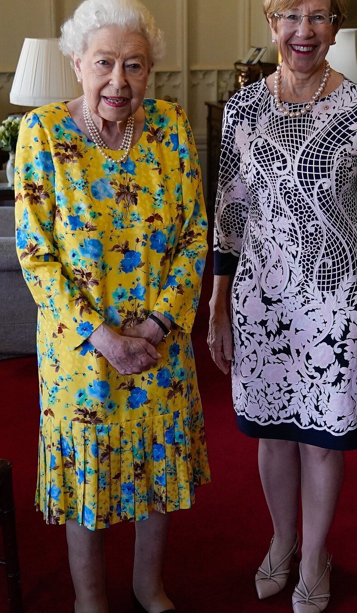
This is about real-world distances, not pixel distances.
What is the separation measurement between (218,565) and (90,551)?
0.68 metres

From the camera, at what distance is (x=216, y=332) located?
2367 millimetres

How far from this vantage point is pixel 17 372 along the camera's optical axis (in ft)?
14.5

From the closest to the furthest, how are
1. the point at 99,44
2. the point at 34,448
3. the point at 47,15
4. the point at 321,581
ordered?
the point at 99,44
the point at 321,581
the point at 34,448
the point at 47,15

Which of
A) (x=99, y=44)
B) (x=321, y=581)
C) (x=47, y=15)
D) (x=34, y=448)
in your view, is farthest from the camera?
(x=47, y=15)

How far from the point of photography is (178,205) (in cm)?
208

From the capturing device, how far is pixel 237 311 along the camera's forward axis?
90.0 inches

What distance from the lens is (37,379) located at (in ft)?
14.0

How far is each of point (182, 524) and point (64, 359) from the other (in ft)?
3.94

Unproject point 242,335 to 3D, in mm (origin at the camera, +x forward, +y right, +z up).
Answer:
(2290, 191, -85)

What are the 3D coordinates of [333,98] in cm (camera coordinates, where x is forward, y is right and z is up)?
(204, 41, 55)

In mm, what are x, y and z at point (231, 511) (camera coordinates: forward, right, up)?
(3019, 209, -809)

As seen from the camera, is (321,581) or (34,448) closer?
(321,581)

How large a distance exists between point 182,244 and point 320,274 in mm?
390

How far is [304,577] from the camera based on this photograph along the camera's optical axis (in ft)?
7.94

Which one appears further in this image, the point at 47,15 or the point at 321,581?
the point at 47,15

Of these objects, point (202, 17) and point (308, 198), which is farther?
point (202, 17)

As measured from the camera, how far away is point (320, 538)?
7.76 feet

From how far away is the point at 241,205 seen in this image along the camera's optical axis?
2.27m

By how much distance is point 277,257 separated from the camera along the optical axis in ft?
7.05

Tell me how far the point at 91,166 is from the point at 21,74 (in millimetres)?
3260

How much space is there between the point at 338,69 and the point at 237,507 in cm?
376

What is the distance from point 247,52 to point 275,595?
6.62 metres
